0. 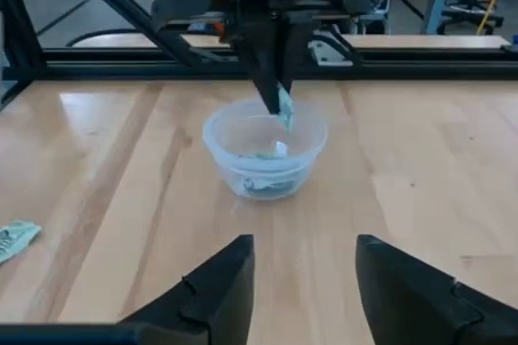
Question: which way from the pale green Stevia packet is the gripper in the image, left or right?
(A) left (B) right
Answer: B

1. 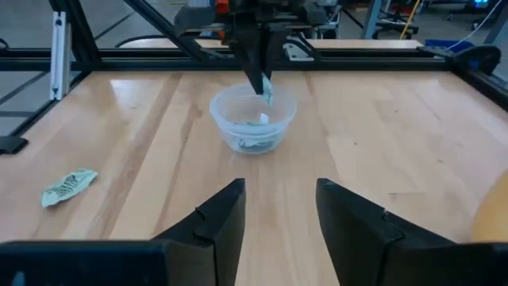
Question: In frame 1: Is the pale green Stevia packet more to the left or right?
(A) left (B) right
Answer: A

